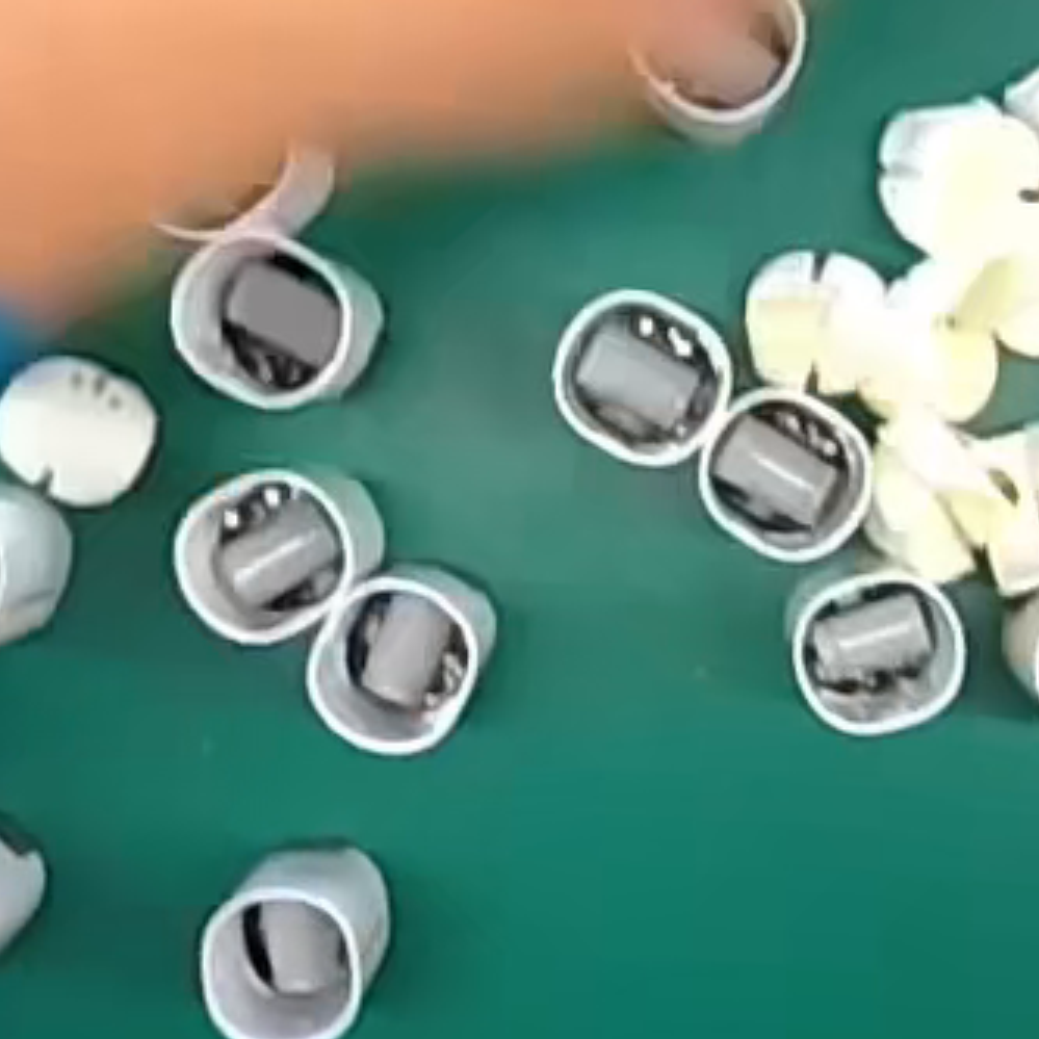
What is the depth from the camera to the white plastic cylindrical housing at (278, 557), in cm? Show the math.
Edge pixels: (171, 557), (384, 557)
Real size across the line of sight ~ 4.0 cm
Size in pixels = 384 - 171 = 213 px
Focal length ~ 1760 px
Distance from the camera = focal length * real size / size in pixels = 1760 * 4.0 / 213 = 33.1 cm
